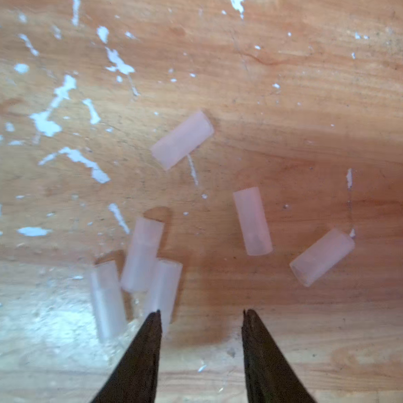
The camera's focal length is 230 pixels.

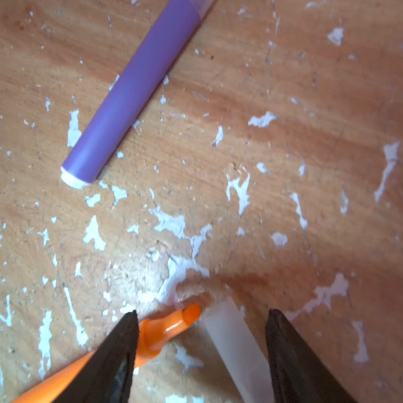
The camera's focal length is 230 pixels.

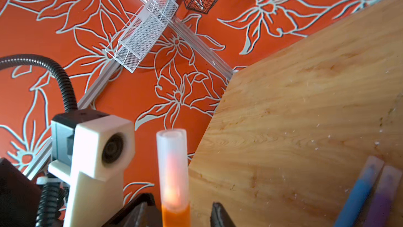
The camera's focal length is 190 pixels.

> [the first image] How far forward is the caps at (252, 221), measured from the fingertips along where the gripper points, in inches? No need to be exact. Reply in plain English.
Around 2in forward.
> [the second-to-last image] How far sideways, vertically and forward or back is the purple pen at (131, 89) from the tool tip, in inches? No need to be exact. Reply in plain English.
It's 1in to the left, 3in up and 2in forward.
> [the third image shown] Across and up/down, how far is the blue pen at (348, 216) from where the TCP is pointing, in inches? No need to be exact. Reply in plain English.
8in to the right and 5in down, roughly.
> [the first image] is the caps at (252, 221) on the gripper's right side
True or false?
true
